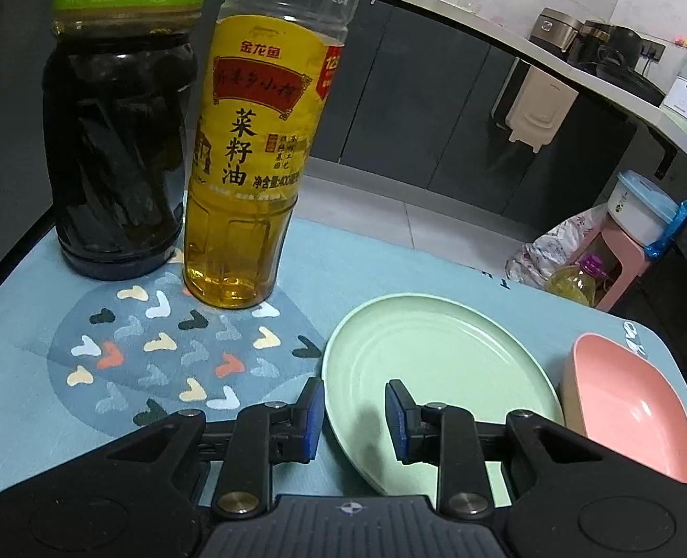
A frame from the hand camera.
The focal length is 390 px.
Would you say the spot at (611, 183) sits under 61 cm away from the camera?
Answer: no
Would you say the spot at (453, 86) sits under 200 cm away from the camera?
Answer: yes
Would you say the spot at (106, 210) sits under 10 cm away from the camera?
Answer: no
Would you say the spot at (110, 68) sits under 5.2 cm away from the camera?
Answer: no
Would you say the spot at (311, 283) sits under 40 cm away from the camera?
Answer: yes
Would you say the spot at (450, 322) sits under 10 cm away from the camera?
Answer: no
